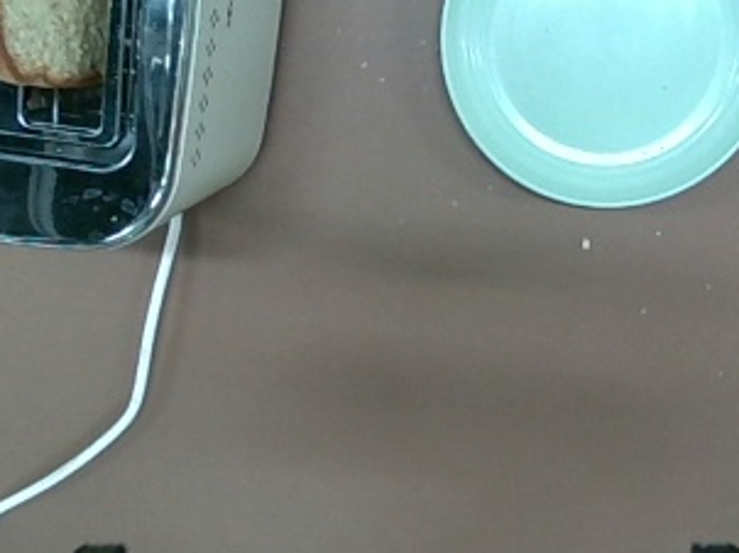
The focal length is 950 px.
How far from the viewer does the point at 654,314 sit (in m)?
0.60

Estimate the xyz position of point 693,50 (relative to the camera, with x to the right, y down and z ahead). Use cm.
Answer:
(19.4, -13.5, 54.2)

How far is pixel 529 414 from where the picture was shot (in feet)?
2.06

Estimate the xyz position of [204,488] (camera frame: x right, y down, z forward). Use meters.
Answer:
(-0.110, 0.143, 0.673)

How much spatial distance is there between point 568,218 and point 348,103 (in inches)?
6.12

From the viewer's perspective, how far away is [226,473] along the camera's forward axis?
0.67 m

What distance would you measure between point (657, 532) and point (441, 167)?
0.29m

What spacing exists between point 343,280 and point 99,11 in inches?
10.07

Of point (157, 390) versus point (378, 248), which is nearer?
point (378, 248)

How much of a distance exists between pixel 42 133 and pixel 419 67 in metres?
0.24

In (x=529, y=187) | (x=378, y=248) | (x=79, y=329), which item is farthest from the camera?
(x=79, y=329)

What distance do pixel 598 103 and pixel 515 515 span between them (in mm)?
282

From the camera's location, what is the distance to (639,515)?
2.083ft

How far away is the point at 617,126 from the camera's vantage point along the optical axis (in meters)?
0.56

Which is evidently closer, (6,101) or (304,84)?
(6,101)

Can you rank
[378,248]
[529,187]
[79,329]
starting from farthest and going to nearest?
1. [79,329]
2. [378,248]
3. [529,187]

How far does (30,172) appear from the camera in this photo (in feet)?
1.43

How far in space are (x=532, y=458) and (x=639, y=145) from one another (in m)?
0.22

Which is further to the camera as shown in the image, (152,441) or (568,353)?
(152,441)

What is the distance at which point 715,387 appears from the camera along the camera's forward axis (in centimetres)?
60.4

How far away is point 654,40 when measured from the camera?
1.788ft

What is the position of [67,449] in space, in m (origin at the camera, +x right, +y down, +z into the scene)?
(-0.203, 0.116, 0.678)

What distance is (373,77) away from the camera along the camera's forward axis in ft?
1.91
